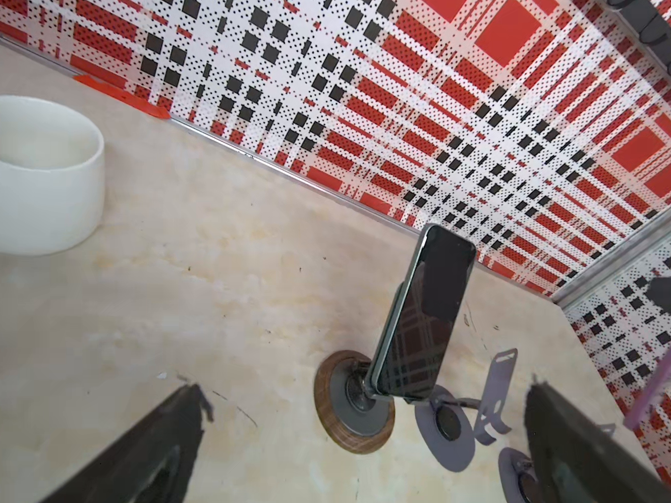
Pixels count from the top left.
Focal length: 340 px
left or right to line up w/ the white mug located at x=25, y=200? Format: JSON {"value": "left"}
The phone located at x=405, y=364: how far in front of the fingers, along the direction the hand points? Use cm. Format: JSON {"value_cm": 14.8}
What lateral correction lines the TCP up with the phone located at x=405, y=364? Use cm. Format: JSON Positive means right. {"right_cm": 3.9}
